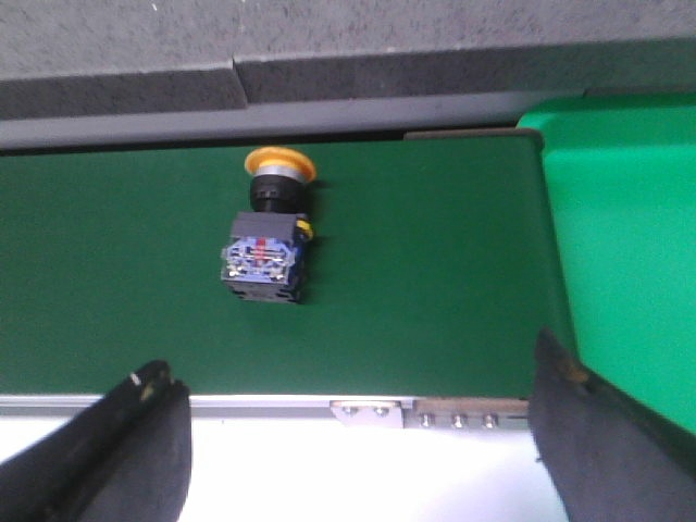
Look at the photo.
Compared with the fingertips, the bright green tray at <620, 154> sits off to the side by 19 centimeters to the right.
The depth of the bright green tray at <620, 154> is 37 centimeters.
